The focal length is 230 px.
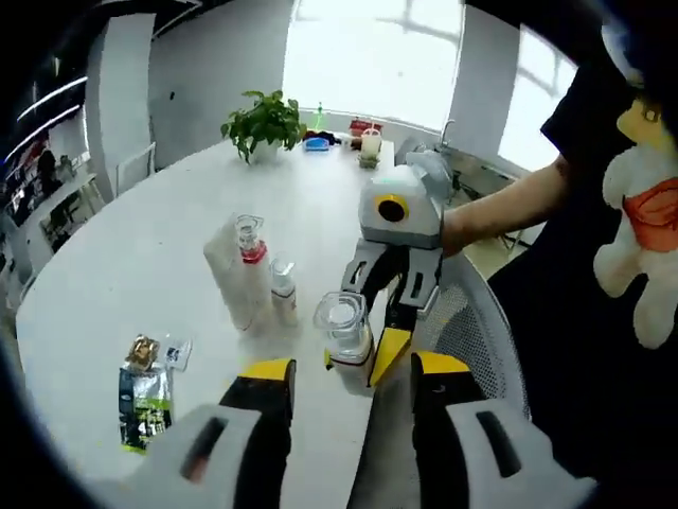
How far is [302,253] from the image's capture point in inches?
19.01

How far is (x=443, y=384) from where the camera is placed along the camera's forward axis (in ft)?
0.230

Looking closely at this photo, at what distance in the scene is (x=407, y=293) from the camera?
18.0cm

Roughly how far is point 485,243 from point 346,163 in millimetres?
2032

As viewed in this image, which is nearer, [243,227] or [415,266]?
[415,266]

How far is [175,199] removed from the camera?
0.606 m

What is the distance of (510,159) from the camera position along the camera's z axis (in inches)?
74.00

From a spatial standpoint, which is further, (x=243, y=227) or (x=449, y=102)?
(x=449, y=102)

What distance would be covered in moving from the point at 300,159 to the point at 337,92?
5.064 ft

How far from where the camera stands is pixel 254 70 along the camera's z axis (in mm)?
1747

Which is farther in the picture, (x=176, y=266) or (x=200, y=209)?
(x=200, y=209)

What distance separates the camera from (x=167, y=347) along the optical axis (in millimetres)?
257

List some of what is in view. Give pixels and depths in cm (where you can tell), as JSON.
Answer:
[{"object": "round white table", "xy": [127, 265]}, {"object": "potted plant", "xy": [265, 119], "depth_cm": 76.2}, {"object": "red-collared clear bottle", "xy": [250, 252]}, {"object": "white tube", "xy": [225, 278], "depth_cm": 22.2}, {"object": "small bottle", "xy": [283, 294], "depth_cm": 28.6}]

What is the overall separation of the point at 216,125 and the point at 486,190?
3.229 metres

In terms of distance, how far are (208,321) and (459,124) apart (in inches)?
99.67

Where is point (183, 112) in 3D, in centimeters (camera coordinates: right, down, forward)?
(-221.7, -194.7, 203.4)

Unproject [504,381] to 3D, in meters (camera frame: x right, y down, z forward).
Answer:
(0.167, 0.132, 0.158)

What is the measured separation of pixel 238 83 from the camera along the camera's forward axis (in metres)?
1.840
